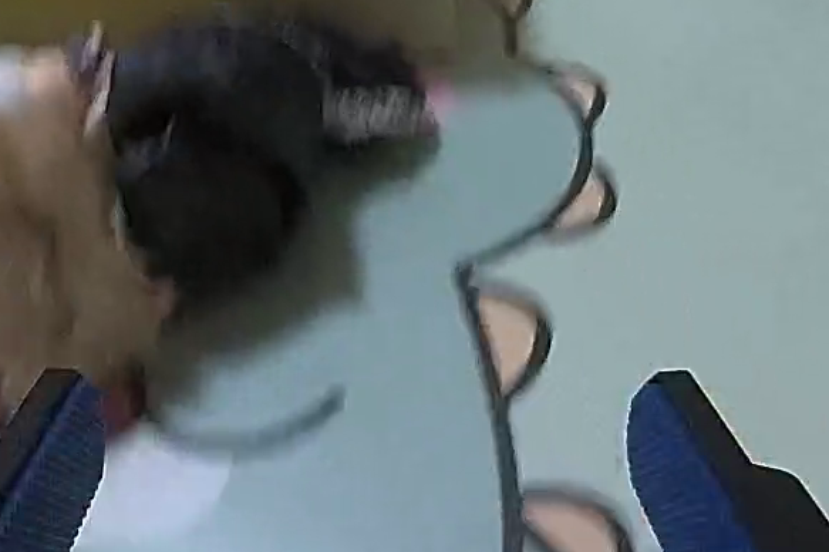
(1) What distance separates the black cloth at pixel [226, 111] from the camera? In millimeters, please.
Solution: 156 millimeters
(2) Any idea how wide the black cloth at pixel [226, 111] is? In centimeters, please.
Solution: 4.6 centimeters
